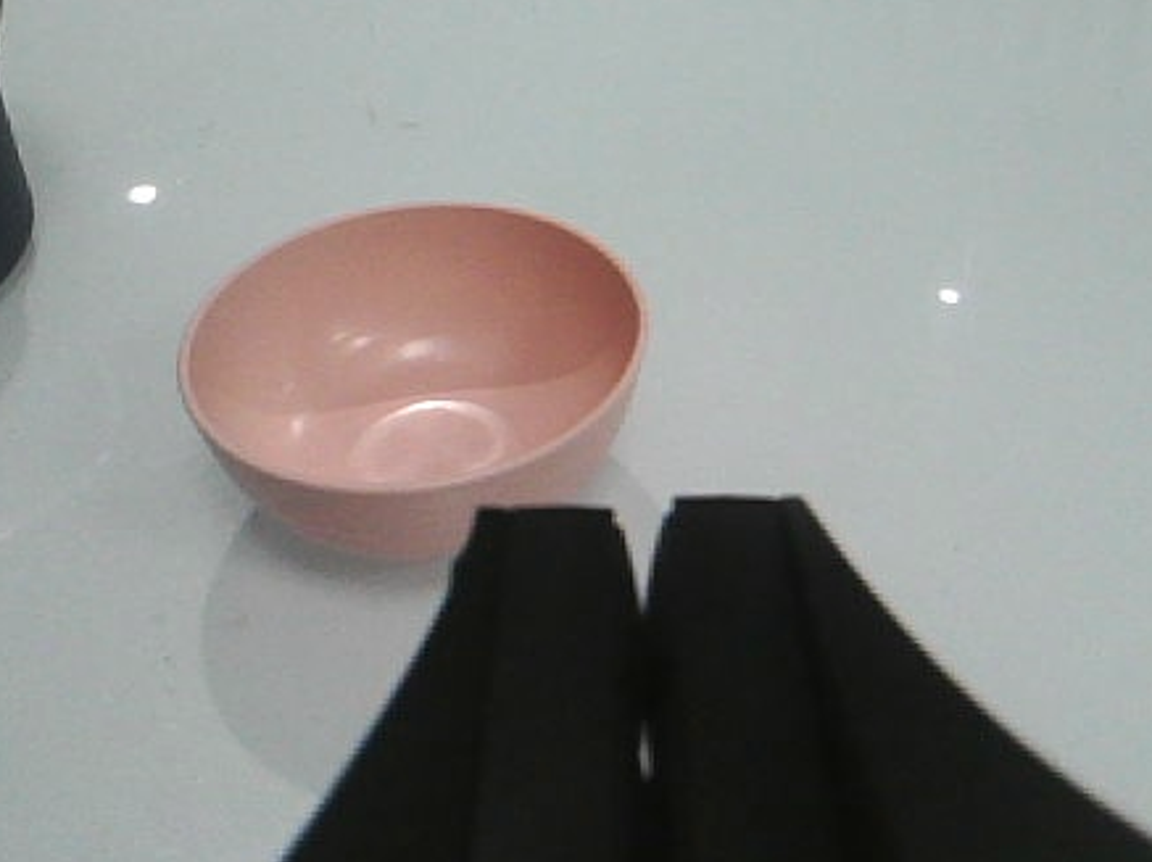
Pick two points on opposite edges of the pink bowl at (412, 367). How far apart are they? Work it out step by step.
Physical size ≈ 13.2 cm
Edge pixels: (224, 463), (626, 276)
Size in pixels = √((626 − 224)² + (463 − 276)²) = 443 px
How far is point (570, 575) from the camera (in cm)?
9.8
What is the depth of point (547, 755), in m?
0.078
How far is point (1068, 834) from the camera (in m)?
0.070
